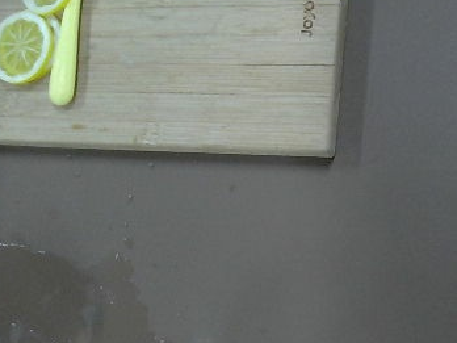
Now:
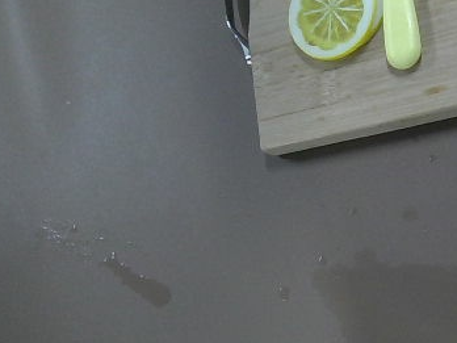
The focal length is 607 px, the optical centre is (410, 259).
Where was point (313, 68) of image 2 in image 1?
[2, 86]
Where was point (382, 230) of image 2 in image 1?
[33, 220]
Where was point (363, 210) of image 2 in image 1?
[23, 202]
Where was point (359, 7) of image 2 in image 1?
[38, 50]
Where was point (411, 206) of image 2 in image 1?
[55, 208]
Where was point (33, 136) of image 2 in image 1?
out of view
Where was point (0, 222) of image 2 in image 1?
out of view
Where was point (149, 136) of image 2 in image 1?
out of view
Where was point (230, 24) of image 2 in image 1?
out of view
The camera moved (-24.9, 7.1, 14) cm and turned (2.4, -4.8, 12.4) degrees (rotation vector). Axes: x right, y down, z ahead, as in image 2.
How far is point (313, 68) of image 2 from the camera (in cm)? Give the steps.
Same point in image 1: (2, 86)
Lens distortion: small
Without the rotation = (2, 86) rotated by (-2.4, 4.8, -12.4) degrees = (52, 202)
Shift in x = 52 - 313 = -261 px
Pixels from centre = 52 - 410 = -358 px
Depth = (focal length · move right - pixels from centre · move ahead) / shift = (607 · (-24.9) - (-358) · 14) / (-261) = (-15114.3 - (-5012)) / (-261) = -10102.3 / (-261) = 38.7 cm
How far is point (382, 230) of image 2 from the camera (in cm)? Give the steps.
Same point in image 1: (33, 220)
Lens distortion: small
Without the rotation = (33, 220) rotated by (-2.4, 4.8, -12.4) degrees = (103, 319)
Shift in x = 103 - 382 = -279 px
Pixels from centre = 103 - 410 = -307 px
Depth = (focal length · move right - pixels from centre · move ahead) / shift = (607 · (-24.9) - (-307) · 14) / (-279) = (-15114.3 - (-4298)) / (-279) = -10816.3 / (-279) = 38.8 cm
